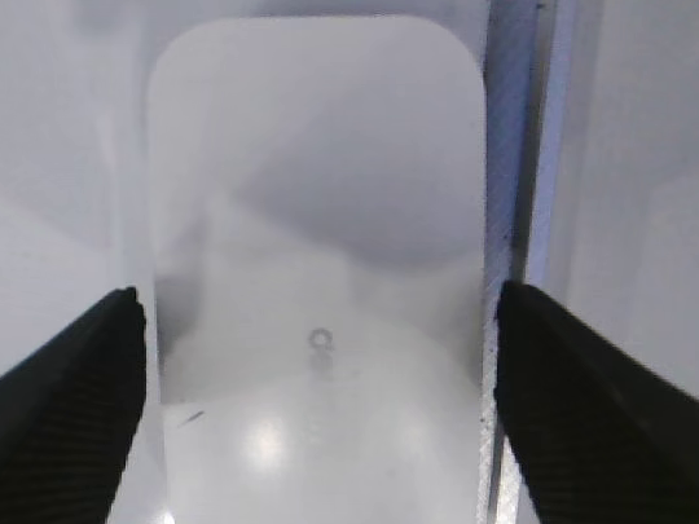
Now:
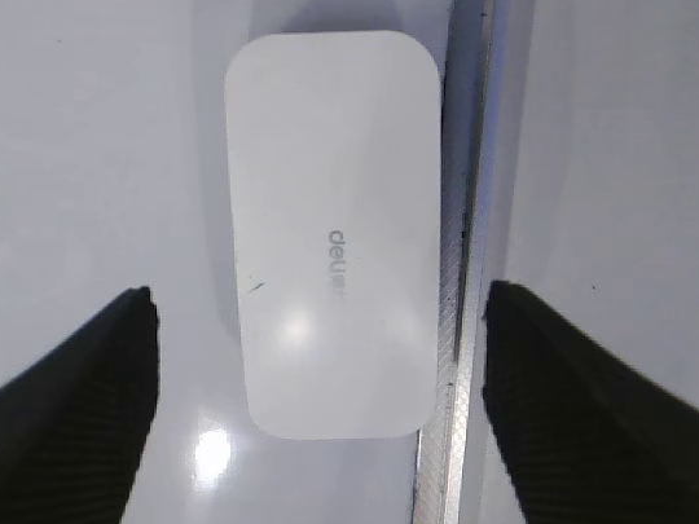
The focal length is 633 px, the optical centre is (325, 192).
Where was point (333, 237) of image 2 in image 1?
[315, 339]
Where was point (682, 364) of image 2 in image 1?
out of view
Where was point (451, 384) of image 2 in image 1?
out of view
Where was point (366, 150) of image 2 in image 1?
[372, 200]
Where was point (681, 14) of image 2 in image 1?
out of view
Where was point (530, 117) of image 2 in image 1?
[601, 156]
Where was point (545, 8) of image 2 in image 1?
[625, 2]
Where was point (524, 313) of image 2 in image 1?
on the gripper
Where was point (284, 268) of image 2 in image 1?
[237, 386]
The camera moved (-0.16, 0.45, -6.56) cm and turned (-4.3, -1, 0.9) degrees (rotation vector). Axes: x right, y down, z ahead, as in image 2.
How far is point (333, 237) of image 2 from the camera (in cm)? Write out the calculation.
In image 1: (315, 339)
Lens distortion: small
With the camera's turn undone = (315, 339) rotated by (4.3, 1, -0.9) degrees = (328, 290)
Shift in y = 290 - 237 = 53 px
Pixels from centre = 290 - 192 = 98 px
Depth = (focal length × move down - pixels from centre × move ahead) / shift = (633 × 0.45 - 98 × (-6.56)) / 53 = (284.85 - (-642.88)) / 53 = 927.73 / 53 = 17.5 cm
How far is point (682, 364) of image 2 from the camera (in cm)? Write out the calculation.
In image 1: out of view, so can't triangulate
Depth by eye ≈ 23.8 cm
